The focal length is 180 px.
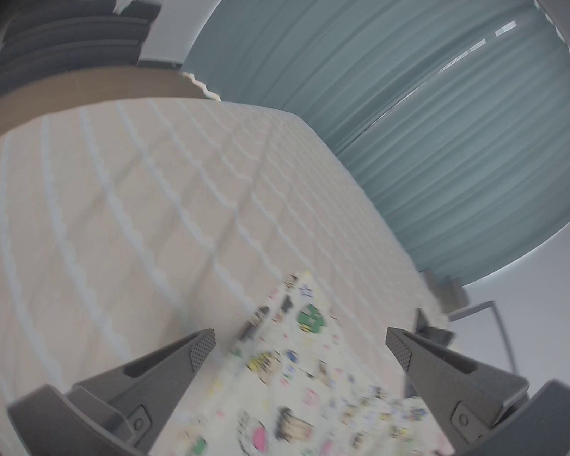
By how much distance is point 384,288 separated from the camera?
54.2 cm

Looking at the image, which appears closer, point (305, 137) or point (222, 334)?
point (222, 334)

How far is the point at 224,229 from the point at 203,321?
13.6 cm

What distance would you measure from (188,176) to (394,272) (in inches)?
31.91

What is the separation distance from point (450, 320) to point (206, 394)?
1848mm

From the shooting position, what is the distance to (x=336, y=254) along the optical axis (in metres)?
0.449

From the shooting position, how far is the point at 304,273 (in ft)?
1.109

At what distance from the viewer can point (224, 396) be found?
14.8 cm

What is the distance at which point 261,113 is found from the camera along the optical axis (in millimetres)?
652

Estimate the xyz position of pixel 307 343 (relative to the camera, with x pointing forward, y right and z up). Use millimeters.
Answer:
(255, 33, -184)

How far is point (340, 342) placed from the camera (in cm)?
30.0

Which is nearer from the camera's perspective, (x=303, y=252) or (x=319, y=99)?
(x=303, y=252)

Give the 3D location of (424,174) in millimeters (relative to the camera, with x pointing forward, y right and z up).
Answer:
(1030, 947, 384)

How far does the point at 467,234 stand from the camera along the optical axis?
1.039m

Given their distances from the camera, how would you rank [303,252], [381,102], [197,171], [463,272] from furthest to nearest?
[463,272], [381,102], [303,252], [197,171]

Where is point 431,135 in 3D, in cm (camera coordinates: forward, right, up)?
(89.4, 93.1, 62.4)

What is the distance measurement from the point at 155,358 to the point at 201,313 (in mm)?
157

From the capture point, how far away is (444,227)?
1113 mm

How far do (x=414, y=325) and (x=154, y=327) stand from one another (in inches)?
32.63

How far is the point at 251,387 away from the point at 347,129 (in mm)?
1363

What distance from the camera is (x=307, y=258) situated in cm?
37.0

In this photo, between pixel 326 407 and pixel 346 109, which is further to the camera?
pixel 346 109

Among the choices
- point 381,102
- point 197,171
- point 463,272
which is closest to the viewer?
point 197,171
